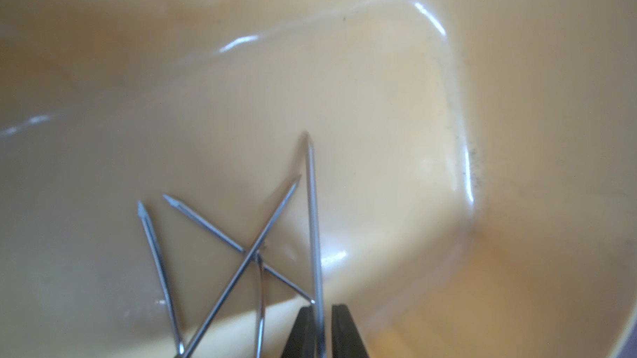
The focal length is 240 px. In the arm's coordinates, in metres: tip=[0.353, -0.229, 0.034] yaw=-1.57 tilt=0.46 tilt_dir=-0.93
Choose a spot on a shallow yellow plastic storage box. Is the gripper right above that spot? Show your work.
Shallow yellow plastic storage box: pixel (377, 82)
Where the gripper would land: (313, 290)
Error right in the picture ≈ 0.029 m
Error up in the picture ≈ 0.086 m
Picture right, in the arm's axes = (cos(yaw), sin(yaw)) = (cos(-1.57), sin(-1.57)) = (0.001, -1.000)
Picture up, in the arm's axes = (-sin(yaw), cos(yaw)) = (1.000, 0.001)
Move = error right × picture right + error up × picture up = 0.029 × (0.001, -1.000) + 0.086 × (1.000, 0.001) = (0.086, -0.029) m
Goal = tip + move = (0.353, -0.229) + (0.086, -0.029) = (0.439, -0.258) m
Distance to move = √(0.086² + (-0.029)²) = 0.091 m
Lined up (within 0.02 m)? 0.091 ≥ 0.02, so no
